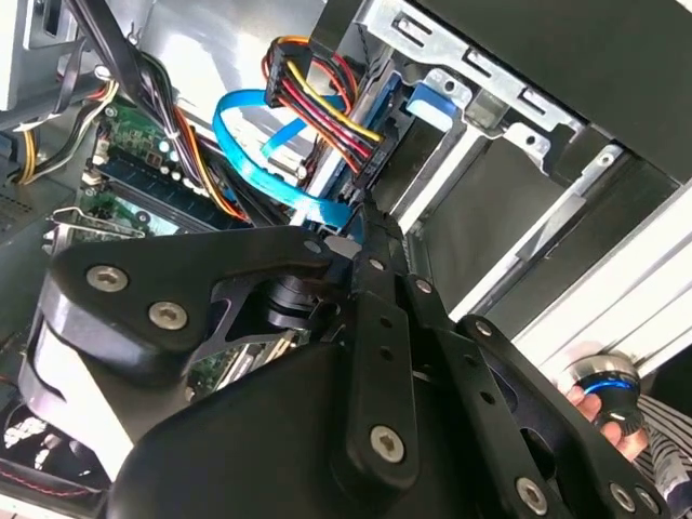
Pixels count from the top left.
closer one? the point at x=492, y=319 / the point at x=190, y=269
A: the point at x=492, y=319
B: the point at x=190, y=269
B: the point at x=190, y=269
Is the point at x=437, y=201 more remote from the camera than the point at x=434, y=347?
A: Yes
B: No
A: Yes
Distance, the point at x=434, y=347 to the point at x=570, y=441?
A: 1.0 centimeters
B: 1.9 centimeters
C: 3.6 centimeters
C: 3.6 centimeters
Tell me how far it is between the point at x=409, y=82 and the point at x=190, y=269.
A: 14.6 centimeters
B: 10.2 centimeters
B: 10.2 centimeters
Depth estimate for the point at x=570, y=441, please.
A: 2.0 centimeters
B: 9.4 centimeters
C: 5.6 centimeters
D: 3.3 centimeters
B: 9.4 centimeters
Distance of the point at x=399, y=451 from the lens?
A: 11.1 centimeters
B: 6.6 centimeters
B: 6.6 centimeters
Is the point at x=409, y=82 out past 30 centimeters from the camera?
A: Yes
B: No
B: No
